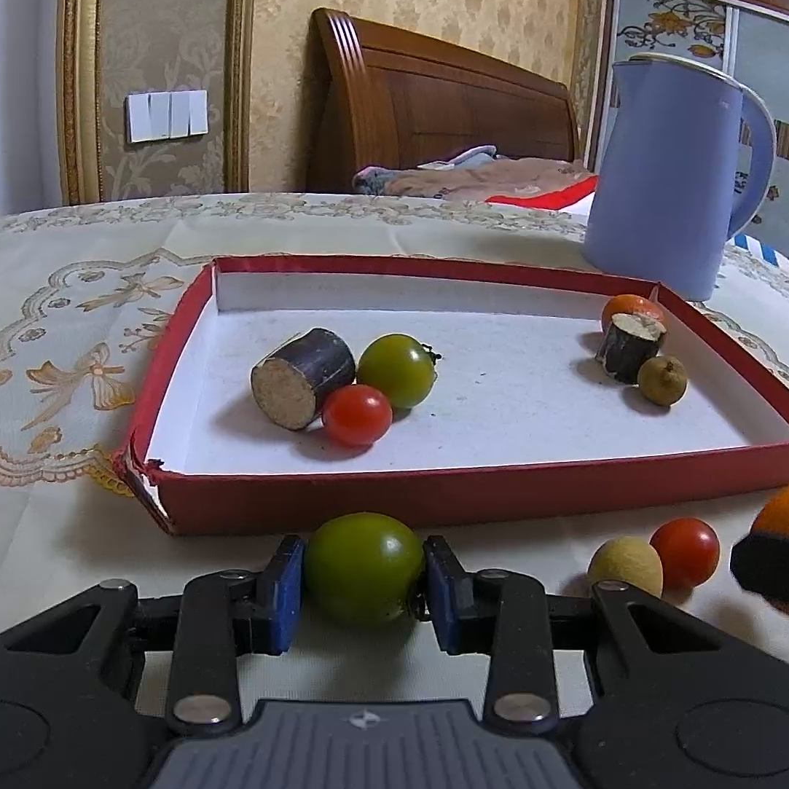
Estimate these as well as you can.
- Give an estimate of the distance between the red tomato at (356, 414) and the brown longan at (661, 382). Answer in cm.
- 17.1 cm
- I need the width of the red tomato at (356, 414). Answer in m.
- 0.028 m
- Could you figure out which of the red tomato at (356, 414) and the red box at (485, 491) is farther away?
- The red tomato
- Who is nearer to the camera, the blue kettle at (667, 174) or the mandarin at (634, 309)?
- The mandarin
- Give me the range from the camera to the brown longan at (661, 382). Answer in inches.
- 10.3 in
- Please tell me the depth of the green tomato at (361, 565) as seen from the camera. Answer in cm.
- 13.3 cm
